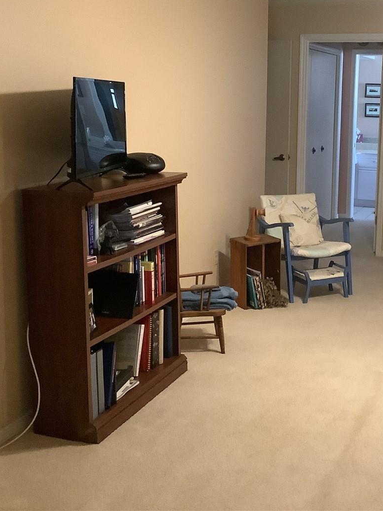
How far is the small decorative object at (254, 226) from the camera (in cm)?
522.9
